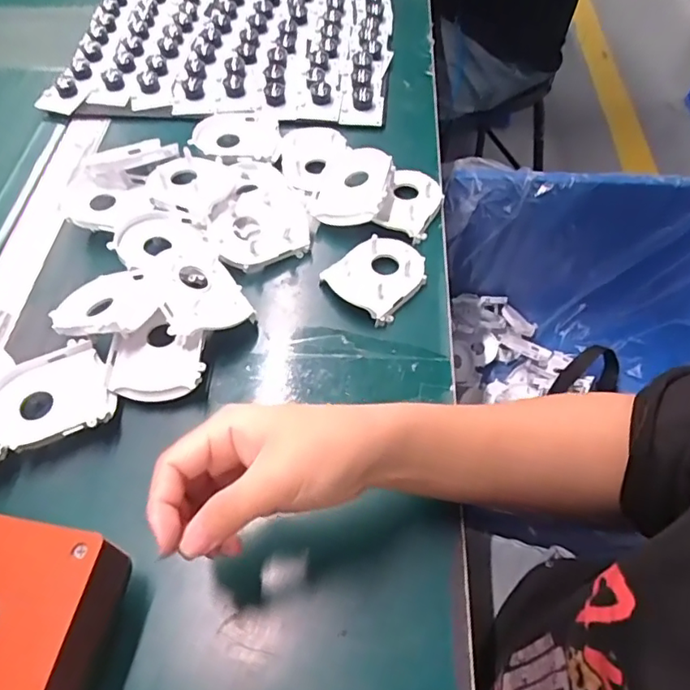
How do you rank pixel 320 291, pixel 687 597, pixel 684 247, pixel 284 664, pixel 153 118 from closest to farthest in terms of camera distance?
pixel 687 597, pixel 284 664, pixel 320 291, pixel 153 118, pixel 684 247

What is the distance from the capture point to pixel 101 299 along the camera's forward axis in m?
0.432

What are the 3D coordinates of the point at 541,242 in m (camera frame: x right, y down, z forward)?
(0.296, -0.155, 0.848)

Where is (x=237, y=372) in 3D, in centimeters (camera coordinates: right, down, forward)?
(-8.1, 2.0, 42.2)

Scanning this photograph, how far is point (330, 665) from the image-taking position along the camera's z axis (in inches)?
12.63

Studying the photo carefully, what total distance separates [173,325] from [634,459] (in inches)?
12.37

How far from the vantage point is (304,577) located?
0.356m

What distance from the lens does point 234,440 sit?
0.274 meters

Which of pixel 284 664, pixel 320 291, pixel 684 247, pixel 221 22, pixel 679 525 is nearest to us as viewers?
pixel 679 525

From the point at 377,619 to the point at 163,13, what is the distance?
695 mm

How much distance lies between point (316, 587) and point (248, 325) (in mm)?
200

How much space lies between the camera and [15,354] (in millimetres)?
420

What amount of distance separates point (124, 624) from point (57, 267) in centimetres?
28.9

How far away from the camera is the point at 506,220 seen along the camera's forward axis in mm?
822

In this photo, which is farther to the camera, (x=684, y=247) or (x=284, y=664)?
(x=684, y=247)

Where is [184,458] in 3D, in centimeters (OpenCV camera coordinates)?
(-7.7, 5.4, 26.8)

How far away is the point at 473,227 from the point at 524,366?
23.2 centimetres

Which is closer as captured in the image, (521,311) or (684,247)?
(684,247)

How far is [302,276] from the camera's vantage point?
0.486m

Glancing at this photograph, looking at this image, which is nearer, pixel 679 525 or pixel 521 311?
pixel 679 525

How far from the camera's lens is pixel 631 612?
22.1cm

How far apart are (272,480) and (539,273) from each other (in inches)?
29.08

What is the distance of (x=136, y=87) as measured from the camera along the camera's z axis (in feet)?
1.944
